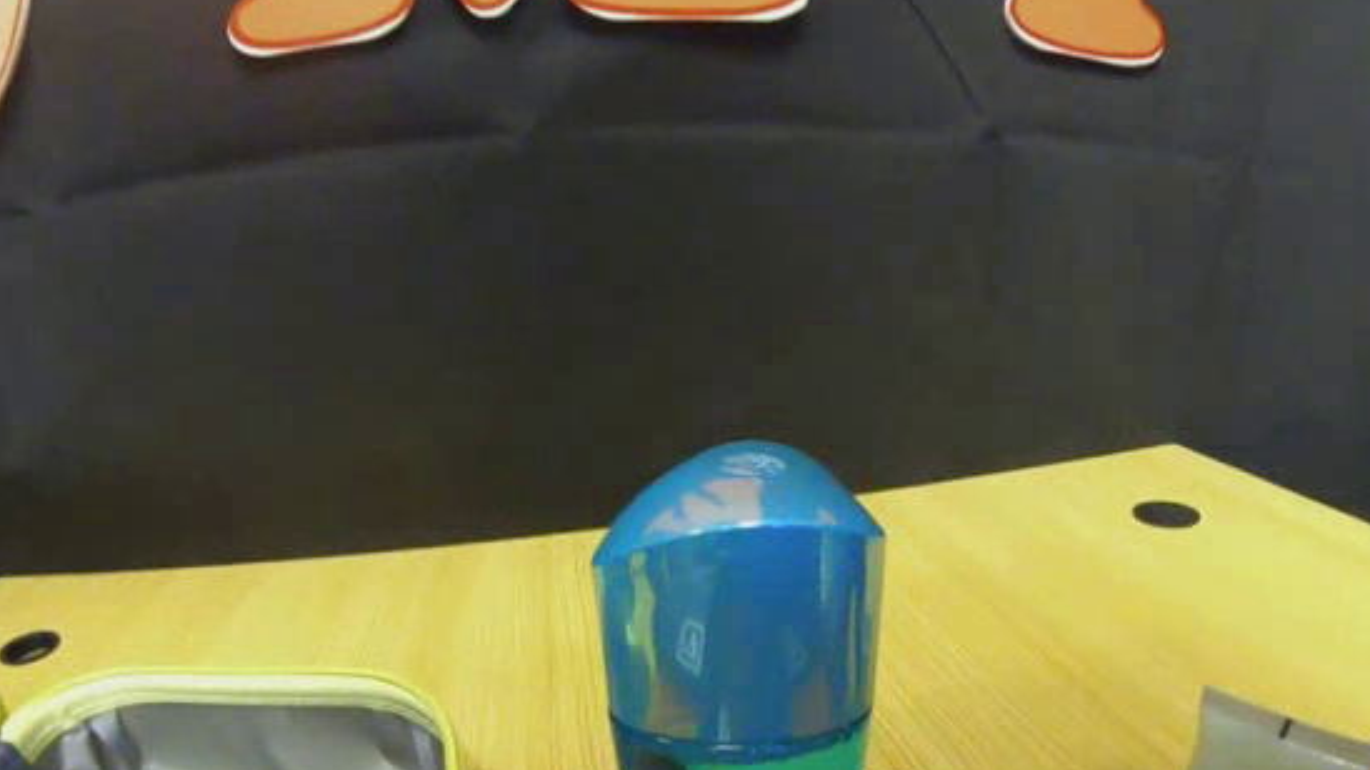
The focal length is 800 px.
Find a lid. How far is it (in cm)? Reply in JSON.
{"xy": [746, 546], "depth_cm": 9.4}
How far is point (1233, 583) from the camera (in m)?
0.45
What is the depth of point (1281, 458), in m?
0.76
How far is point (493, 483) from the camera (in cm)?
57.2
